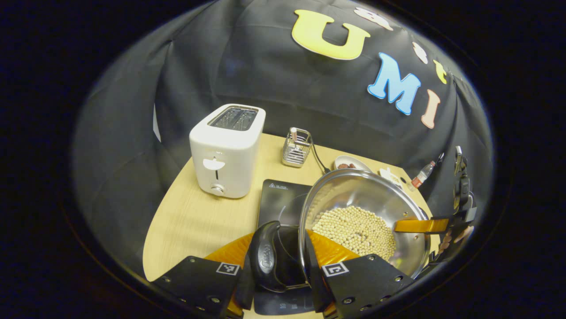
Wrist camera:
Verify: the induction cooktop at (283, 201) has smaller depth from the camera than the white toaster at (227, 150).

No.

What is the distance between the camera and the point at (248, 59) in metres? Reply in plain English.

In camera coordinates, the point at (248, 59) has a depth of 0.394 meters.

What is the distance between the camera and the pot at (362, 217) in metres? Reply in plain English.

The distance from the camera to the pot at (362, 217) is 0.221 meters.

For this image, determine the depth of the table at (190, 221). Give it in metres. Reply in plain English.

Measured from the camera, the table at (190, 221) is 0.232 meters away.

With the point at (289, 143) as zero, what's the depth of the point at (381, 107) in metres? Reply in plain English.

The depth offset of the point at (381, 107) relative to the point at (289, 143) is 0.098 meters.

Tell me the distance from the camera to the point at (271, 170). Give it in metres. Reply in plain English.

The range from the camera to the point at (271, 170) is 0.443 meters.

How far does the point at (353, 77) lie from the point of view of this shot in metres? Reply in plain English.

The point at (353, 77) lies at roughly 0.453 meters from the camera.

